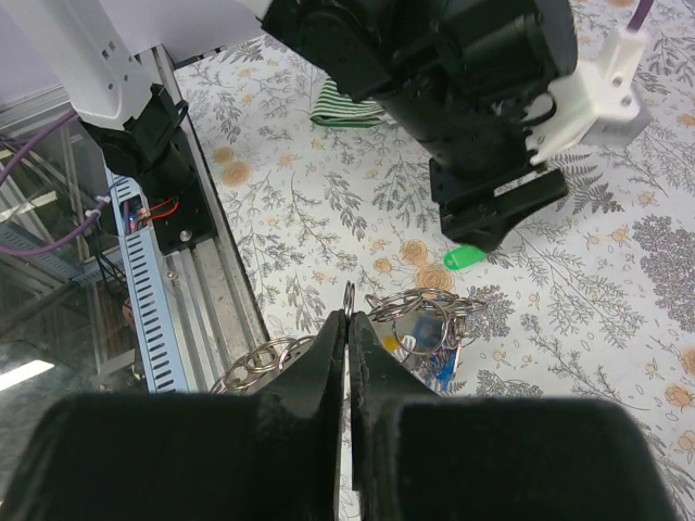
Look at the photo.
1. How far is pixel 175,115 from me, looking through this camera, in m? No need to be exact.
Approximately 0.46 m
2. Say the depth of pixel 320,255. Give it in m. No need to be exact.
Approximately 0.48 m
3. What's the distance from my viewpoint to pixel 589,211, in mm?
Approximately 463 mm
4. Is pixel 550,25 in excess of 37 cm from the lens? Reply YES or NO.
NO
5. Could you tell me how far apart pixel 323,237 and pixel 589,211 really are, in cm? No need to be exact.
Approximately 30 cm
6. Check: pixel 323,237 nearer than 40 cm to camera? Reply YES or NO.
NO
